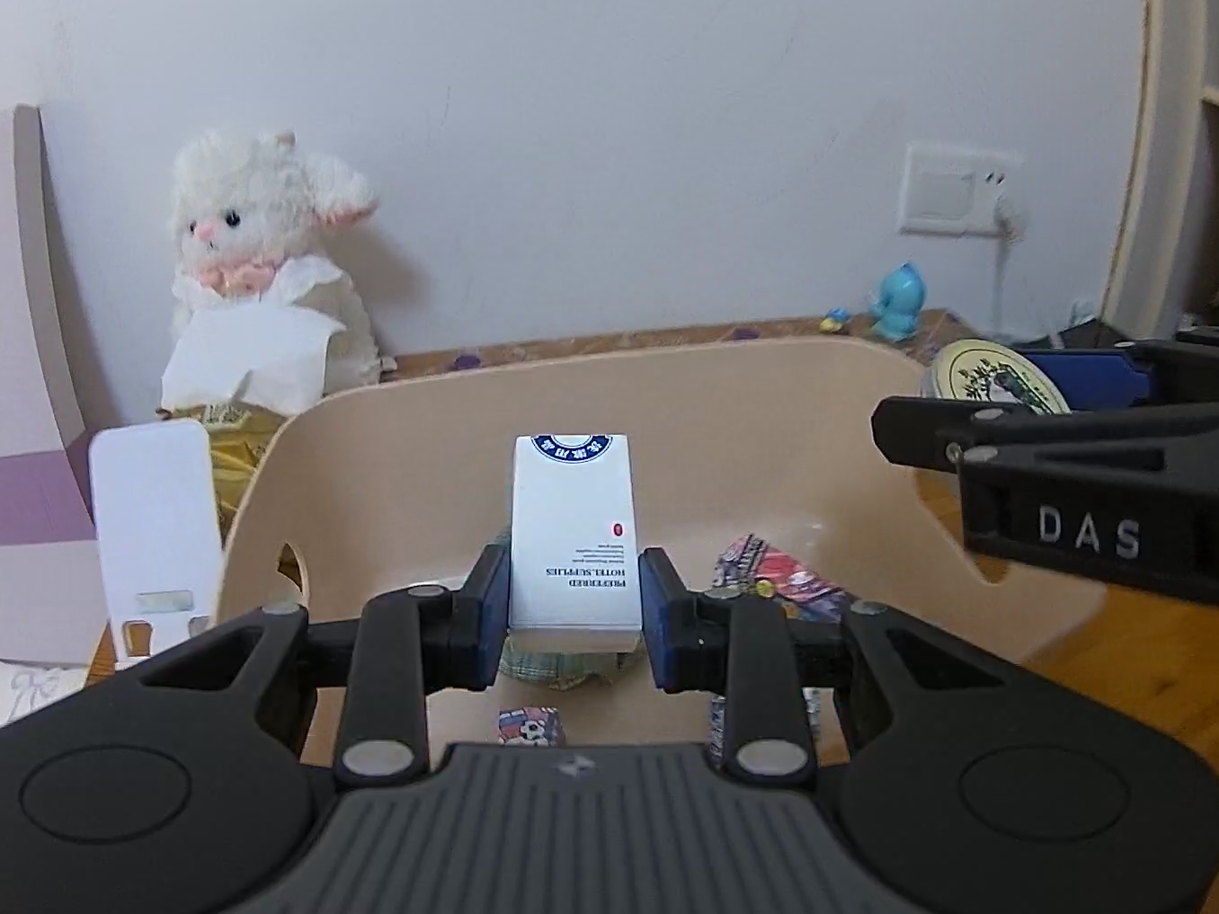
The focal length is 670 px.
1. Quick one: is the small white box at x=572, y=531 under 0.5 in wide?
no
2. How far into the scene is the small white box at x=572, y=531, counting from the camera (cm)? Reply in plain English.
Seen from the camera, the small white box at x=572, y=531 lies at a depth of 15.2 cm.
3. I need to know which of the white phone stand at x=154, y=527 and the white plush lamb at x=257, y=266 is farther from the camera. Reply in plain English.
Of the white phone stand at x=154, y=527 and the white plush lamb at x=257, y=266, the more distant from the viewpoint is the white plush lamb.
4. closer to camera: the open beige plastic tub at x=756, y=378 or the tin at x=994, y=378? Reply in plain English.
From the camera's viewpoint, the closer of the open beige plastic tub at x=756, y=378 and the tin at x=994, y=378 is the tin.
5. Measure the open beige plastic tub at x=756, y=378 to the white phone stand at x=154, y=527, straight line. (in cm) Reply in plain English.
The straight-line distance between the open beige plastic tub at x=756, y=378 and the white phone stand at x=154, y=527 is 29.6 cm.
